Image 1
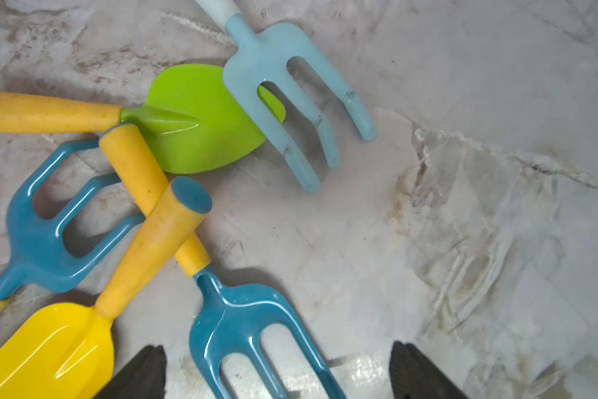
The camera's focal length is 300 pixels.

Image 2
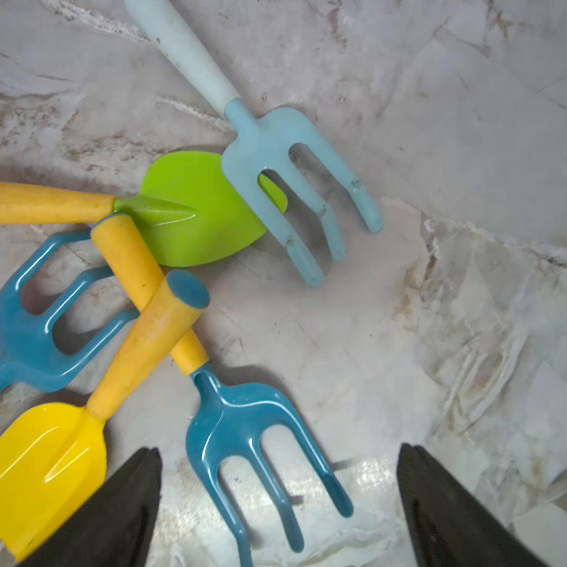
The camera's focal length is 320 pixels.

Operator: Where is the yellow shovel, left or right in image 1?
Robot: left
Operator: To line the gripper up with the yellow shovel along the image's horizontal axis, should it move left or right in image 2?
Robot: left
